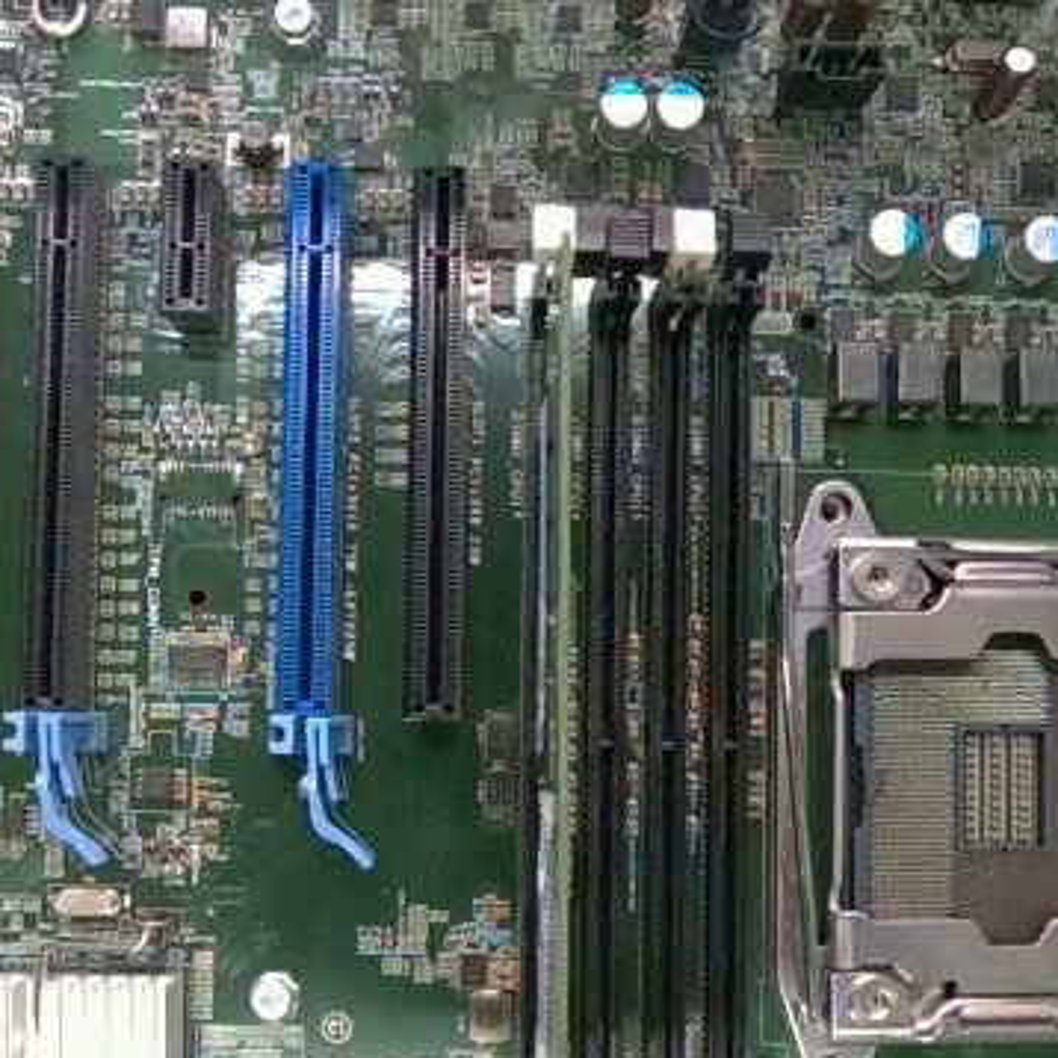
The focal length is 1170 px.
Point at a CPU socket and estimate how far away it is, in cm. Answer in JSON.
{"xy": [1015, 861], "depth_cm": 19.4}
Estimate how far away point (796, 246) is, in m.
0.200
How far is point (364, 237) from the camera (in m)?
0.197
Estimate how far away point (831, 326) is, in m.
0.199
